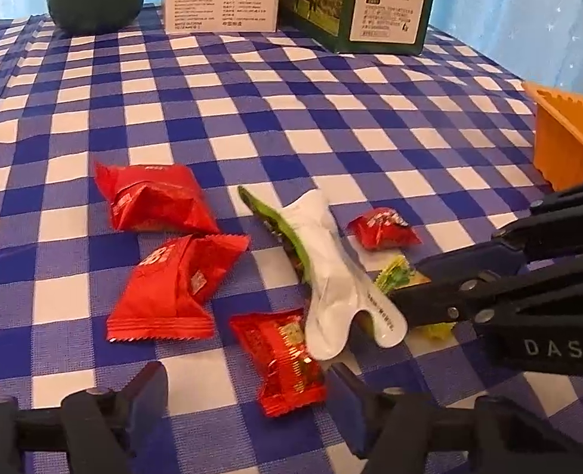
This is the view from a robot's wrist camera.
- the spot at (x=189, y=464) or the spot at (x=153, y=329) nearer camera: spot at (x=189, y=464)
- the spot at (x=234, y=82) z distance from camera (mm): 377
- measured depth of the spot at (x=557, y=165) (mm): 323
- farther one between the spot at (x=218, y=256) and the spot at (x=314, y=336): spot at (x=218, y=256)
- the spot at (x=299, y=375) distance to camera (mm): 170
- Distance (the spot at (x=557, y=165), the spot at (x=189, y=464)) (mm): 346
